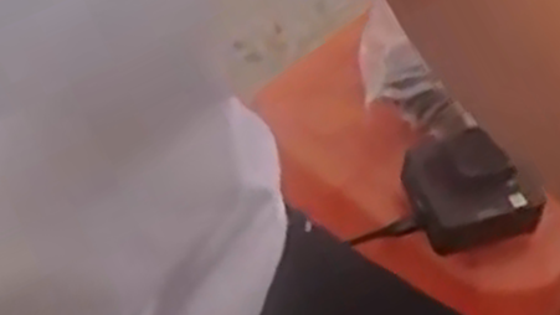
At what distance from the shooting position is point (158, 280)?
416mm

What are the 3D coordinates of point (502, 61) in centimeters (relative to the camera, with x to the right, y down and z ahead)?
(7.8, -3.4, 34.6)

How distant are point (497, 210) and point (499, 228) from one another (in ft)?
0.06

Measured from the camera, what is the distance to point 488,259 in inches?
26.83

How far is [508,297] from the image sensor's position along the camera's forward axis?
68.2 cm

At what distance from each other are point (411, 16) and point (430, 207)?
311 mm

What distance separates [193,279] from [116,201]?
0.222 ft

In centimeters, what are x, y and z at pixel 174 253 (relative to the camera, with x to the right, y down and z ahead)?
(-4.4, 4.0, 42.0)

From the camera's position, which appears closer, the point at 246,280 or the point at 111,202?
the point at 111,202

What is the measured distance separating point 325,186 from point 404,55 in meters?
0.12

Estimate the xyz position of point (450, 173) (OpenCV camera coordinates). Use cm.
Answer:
(11.8, 1.1, 68.4)

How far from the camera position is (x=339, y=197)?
731 mm

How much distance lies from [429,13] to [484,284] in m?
0.34

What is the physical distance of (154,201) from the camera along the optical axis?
399 millimetres

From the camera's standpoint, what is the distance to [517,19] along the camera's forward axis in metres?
0.34

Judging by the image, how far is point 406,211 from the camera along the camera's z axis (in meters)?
0.70

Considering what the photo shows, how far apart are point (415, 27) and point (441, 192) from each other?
1.004 ft

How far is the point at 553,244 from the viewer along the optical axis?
2.258 ft

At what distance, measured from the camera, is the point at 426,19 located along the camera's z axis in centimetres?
38.0
